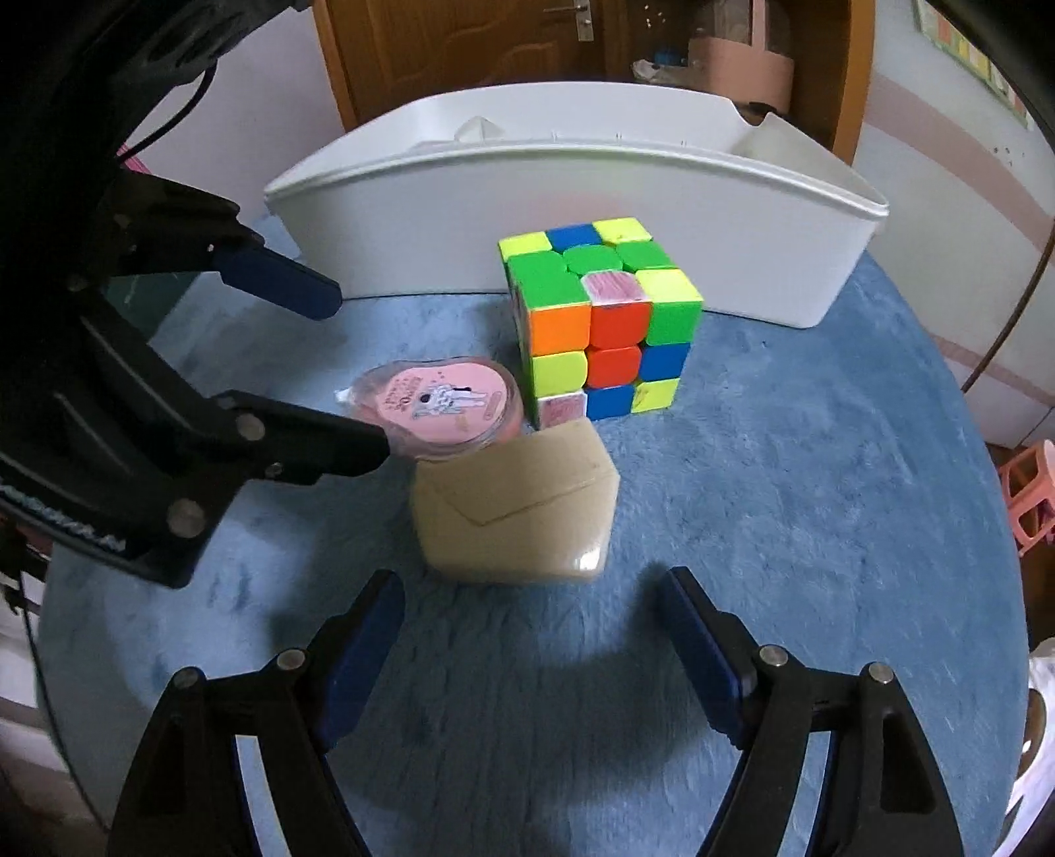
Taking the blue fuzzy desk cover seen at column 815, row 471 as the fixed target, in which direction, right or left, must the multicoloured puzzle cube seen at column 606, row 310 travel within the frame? right
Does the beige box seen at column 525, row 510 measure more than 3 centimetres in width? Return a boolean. true
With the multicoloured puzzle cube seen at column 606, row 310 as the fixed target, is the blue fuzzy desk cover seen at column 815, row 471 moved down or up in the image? up
